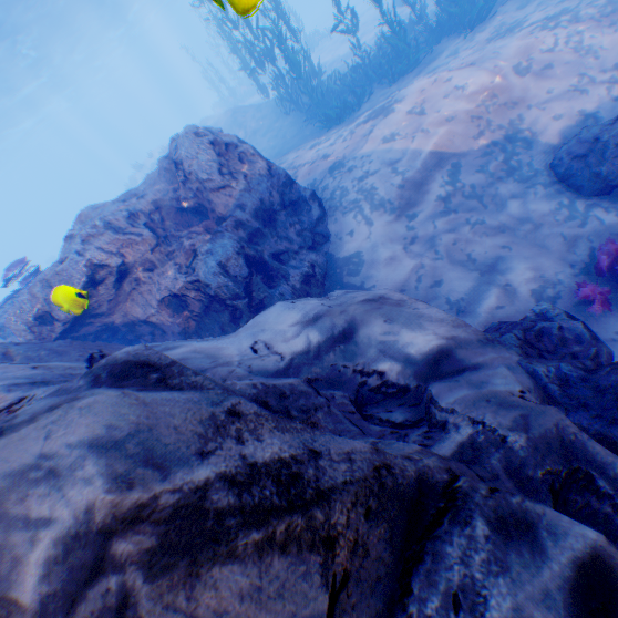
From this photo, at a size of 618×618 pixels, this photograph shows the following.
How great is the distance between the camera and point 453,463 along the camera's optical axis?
2013mm

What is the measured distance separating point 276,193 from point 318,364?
469 cm

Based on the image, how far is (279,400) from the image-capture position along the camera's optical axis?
2.70 m

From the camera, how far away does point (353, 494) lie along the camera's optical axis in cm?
147

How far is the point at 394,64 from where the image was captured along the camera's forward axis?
12391 mm

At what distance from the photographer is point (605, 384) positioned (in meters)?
3.00

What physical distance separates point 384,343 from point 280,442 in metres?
2.28

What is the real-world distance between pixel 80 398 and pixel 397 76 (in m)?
14.8

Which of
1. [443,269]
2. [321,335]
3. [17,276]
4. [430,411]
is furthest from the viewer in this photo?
[17,276]

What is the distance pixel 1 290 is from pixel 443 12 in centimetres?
8185

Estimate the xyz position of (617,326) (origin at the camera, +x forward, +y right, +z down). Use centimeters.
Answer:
(481, 421, 23)

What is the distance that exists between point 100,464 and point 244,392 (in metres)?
1.40

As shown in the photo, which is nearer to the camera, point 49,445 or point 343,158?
point 49,445

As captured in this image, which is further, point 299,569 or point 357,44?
point 357,44

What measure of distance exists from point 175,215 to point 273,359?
17.4 ft

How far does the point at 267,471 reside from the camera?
146 cm

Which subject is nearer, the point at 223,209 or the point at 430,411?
the point at 430,411

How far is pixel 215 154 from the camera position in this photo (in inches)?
274

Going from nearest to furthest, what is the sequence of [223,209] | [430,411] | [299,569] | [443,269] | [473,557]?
1. [299,569]
2. [473,557]
3. [430,411]
4. [443,269]
5. [223,209]

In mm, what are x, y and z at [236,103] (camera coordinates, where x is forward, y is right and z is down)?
(32369, -6749, -19196)

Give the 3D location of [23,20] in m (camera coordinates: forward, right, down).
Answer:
(22.57, -18.59, -18.85)

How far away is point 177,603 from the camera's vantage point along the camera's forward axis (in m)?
1.15

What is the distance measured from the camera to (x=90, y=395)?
4.89 ft
